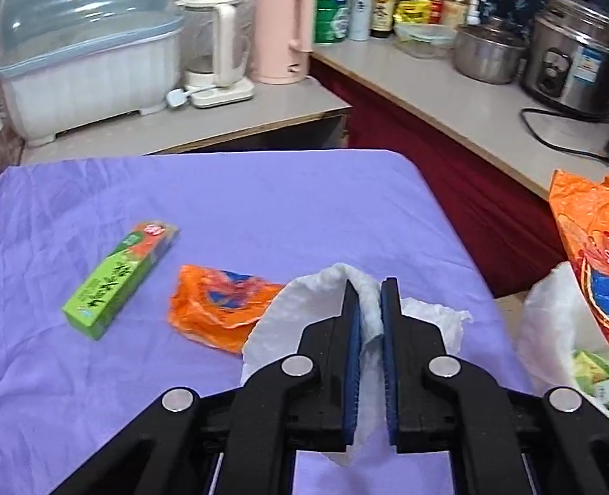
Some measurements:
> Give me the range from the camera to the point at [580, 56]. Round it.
58 centimeters.
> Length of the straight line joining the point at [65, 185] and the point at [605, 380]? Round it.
78 centimeters.
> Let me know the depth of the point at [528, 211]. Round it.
57 centimeters.
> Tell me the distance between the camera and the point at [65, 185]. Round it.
50 centimeters.
